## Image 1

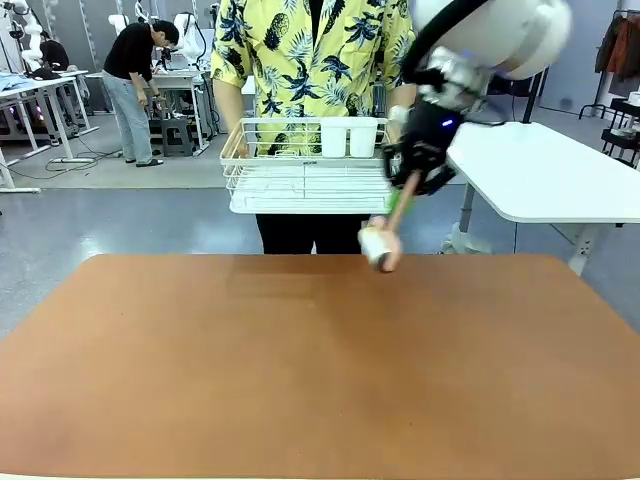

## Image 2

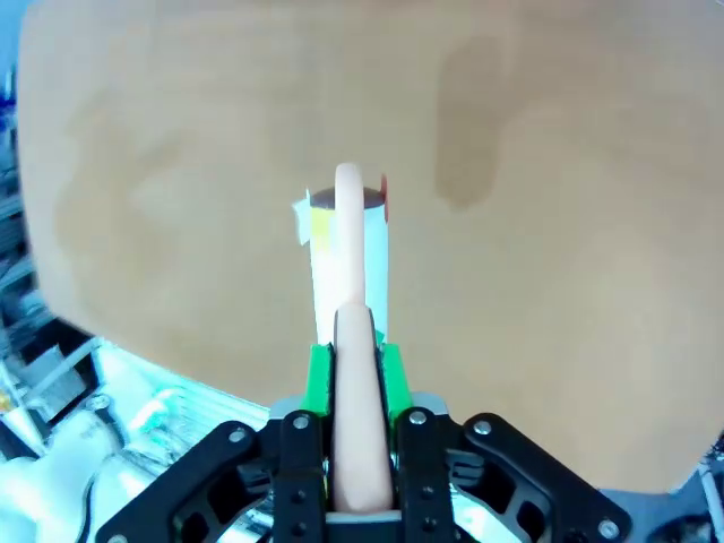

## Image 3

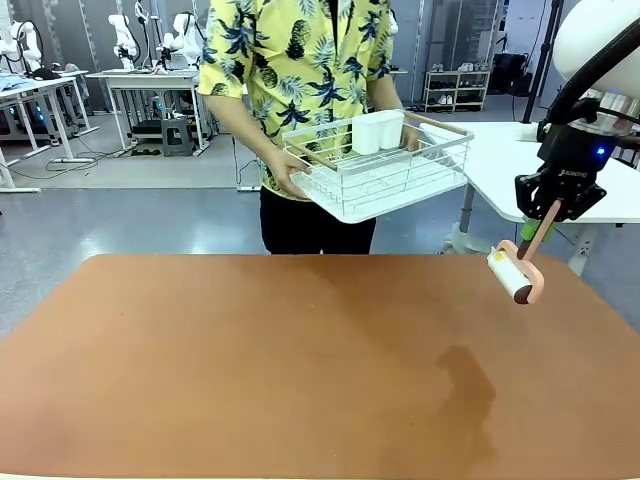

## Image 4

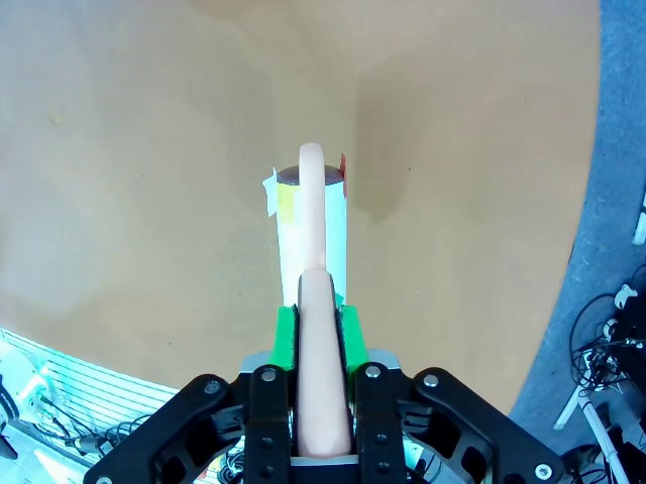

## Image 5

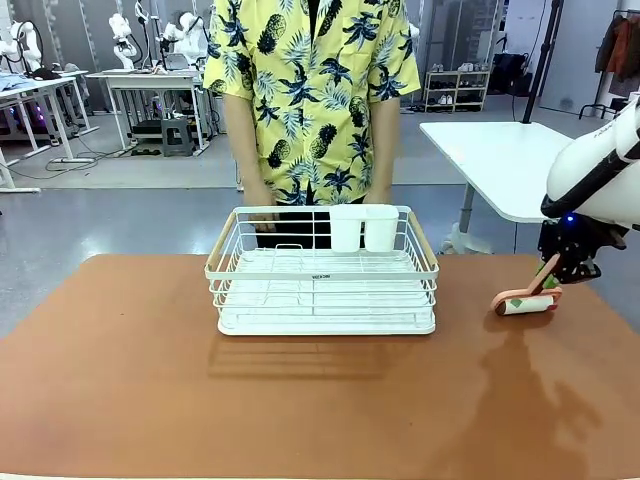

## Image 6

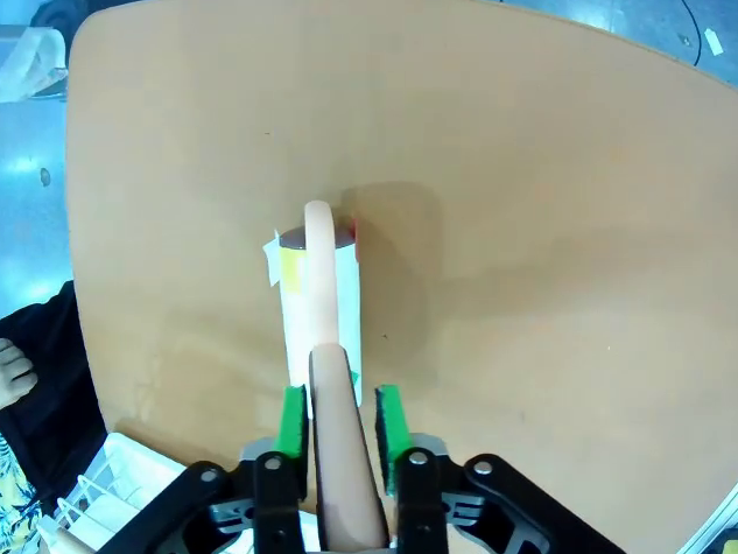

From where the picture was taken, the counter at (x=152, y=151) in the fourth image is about 36 centimetres away.
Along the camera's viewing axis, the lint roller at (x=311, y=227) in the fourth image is 18 centimetres out.
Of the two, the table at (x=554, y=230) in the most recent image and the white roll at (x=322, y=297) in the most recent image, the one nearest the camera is the white roll.
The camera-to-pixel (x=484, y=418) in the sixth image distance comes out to 27 centimetres.
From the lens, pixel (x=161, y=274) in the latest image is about 29 centimetres away.
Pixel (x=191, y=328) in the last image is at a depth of 31 centimetres.
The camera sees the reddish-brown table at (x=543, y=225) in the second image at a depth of 35 centimetres.
